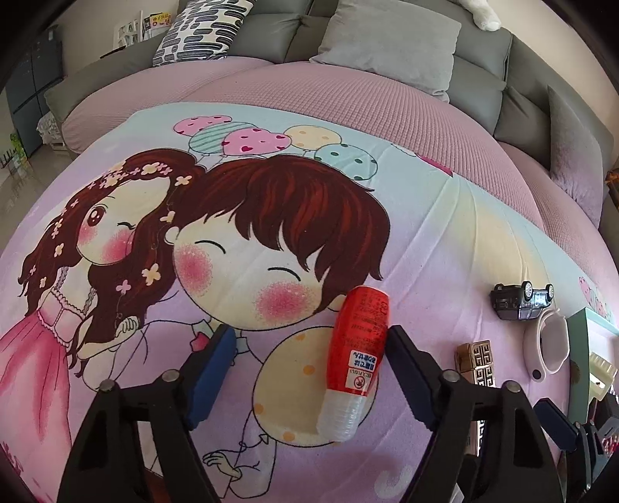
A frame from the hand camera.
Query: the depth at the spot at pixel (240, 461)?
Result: 0.080 metres
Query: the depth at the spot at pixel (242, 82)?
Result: 0.342 metres
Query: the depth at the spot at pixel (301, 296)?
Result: 0.126 metres
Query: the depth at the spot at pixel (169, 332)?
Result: 0.108 metres
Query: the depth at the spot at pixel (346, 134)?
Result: 0.231 metres
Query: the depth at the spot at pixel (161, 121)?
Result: 0.216 metres
